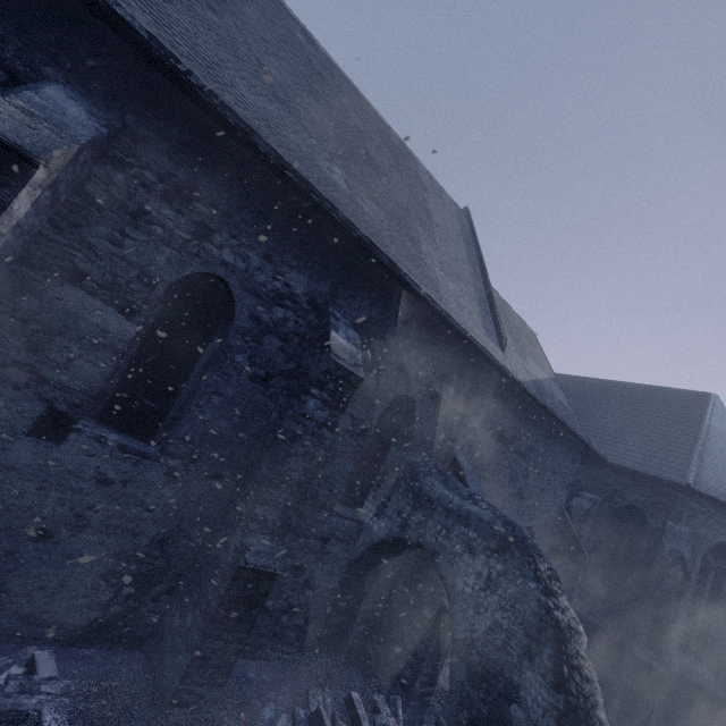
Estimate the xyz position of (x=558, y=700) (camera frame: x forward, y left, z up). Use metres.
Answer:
(3.70, -1.99, -3.44)

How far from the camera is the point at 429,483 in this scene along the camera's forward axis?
6574mm

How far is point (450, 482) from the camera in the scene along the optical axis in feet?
22.0

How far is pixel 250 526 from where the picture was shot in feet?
15.8

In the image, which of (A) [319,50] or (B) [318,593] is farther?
(A) [319,50]

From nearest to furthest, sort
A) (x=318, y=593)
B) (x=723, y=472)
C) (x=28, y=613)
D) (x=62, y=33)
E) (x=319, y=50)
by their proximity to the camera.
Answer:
(x=62, y=33)
(x=28, y=613)
(x=318, y=593)
(x=319, y=50)
(x=723, y=472)

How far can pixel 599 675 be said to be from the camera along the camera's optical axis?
10.9 metres

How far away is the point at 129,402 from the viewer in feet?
17.3

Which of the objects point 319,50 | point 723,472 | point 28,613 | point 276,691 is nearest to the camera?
point 28,613

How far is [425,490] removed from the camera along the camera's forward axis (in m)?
6.53

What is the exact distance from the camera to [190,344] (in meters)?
5.62

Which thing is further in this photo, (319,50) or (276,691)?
(319,50)

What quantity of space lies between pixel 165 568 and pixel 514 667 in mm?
4819

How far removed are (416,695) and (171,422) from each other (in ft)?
21.1

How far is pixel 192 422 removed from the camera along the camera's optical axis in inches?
212

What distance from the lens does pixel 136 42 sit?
436 cm

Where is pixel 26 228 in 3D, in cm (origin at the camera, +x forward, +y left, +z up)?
(394, 365, 146)

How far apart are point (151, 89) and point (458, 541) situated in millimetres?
7615

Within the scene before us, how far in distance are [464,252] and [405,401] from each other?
5.73 metres

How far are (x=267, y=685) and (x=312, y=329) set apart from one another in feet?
19.1

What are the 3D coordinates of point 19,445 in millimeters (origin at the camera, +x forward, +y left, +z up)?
(4371, 4132, -990)

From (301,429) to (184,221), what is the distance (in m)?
3.36

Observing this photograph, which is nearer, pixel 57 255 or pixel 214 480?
pixel 57 255
